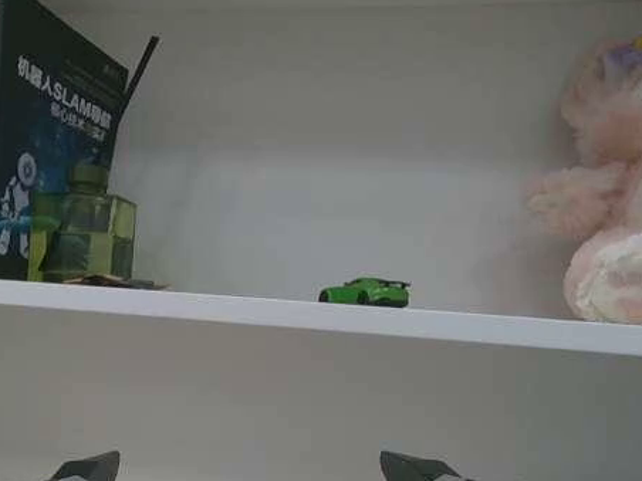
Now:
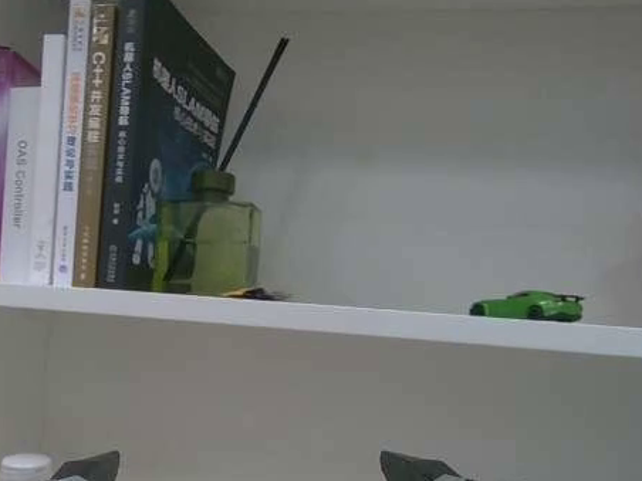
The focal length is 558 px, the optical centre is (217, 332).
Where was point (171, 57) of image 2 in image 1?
[42, 55]
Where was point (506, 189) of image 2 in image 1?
[385, 182]
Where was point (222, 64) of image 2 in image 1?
[111, 62]
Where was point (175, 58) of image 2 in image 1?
[48, 57]
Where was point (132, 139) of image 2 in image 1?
out of view
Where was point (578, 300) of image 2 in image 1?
[405, 286]
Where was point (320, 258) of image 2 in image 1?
[209, 251]
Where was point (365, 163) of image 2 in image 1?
[252, 158]
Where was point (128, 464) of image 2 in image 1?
[31, 451]
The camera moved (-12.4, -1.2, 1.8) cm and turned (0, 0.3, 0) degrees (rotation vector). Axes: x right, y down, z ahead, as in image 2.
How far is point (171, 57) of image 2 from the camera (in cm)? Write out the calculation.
Same point in image 1: (42, 55)
Lens distortion: small
Corrected for the turn = (42, 55) rotated by (0, -0.3, 0) degrees = (39, 55)
Shift in x = 39 - 171 = -132 px
Pixels from centre = 39 - 217 = -178 px
Depth = (focal length * move right - pixels from centre * move ahead) / shift = (558 * (-12.4) - (-178) * 1.8) / (-132) = (-6919.2 - (-320.4)) / (-132) = -6598.8 / (-132) = 50.0 cm
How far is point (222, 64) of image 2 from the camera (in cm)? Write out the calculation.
Same point in image 1: (111, 62)
Lens distortion: small
Corrected for the turn = (111, 62) rotated by (0, -0.3, 0) degrees = (108, 62)
Shift in x = 108 - 222 = -114 px
Pixels from centre = 108 - 217 = -109 px
Depth = (focal length * move right - pixels from centre * move ahead) / shift = (558 * (-12.4) - (-109) * 1.8) / (-114) = (-6919.2 - (-196.2)) / (-114) = -6723 / (-114) = 59.0 cm
